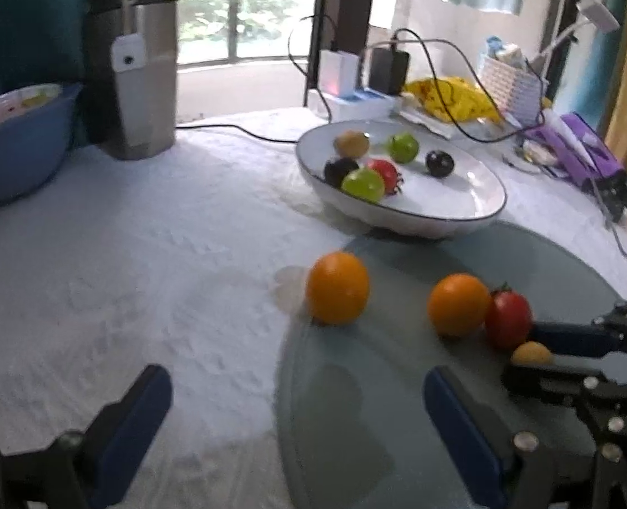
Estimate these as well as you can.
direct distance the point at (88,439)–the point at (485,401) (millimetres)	168
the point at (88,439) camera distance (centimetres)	6
